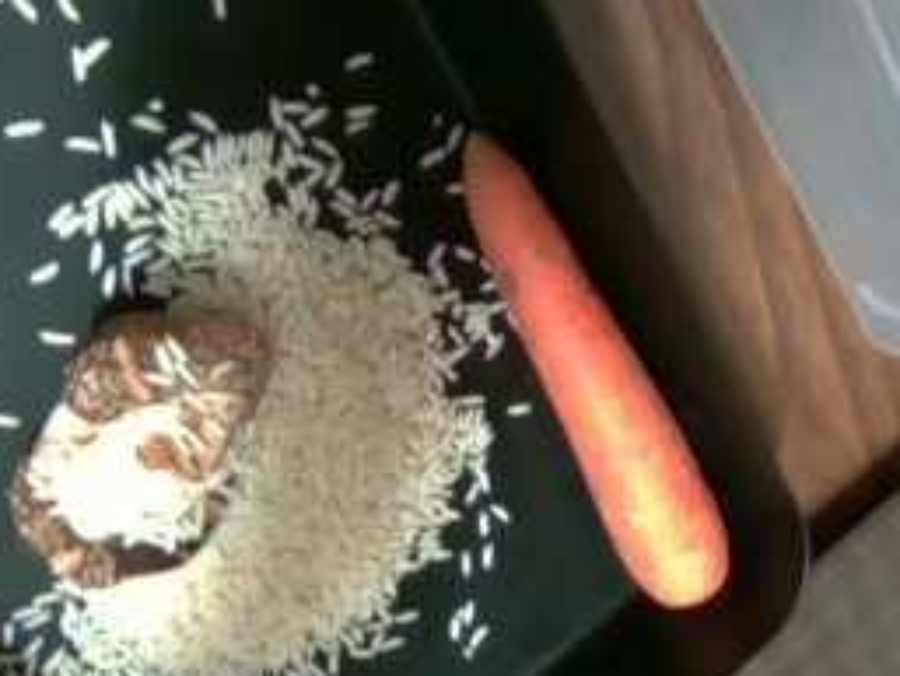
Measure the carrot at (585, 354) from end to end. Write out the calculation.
Actual span ≈ 13.2 cm
Edges: (485, 137), (700, 601)
Span in pixels = √((700 − 485)² + (601 − 137)²) = 511 px
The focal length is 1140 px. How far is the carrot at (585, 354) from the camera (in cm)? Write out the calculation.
Distance from the camera = focal length × actual span / span in pixels = 1140 × 13.2 / 511 = 29.4 cm
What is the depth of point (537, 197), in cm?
26.7
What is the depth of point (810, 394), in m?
0.343
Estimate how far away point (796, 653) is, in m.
0.366
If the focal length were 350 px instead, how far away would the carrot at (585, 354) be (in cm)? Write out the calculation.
Distance from the camera = focal length × actual span / span in pixels = 350 × 13.2 / 511 = 9.0 cm
